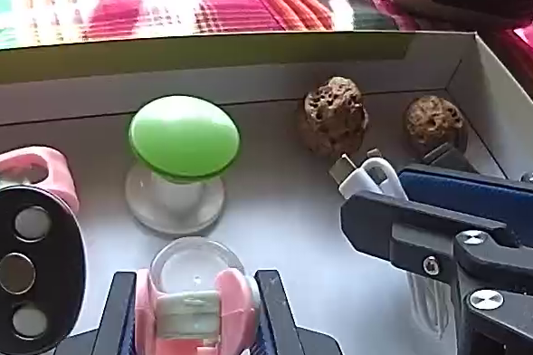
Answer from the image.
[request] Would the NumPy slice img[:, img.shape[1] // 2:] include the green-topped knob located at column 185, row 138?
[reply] no
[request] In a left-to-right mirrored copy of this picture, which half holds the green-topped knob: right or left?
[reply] right
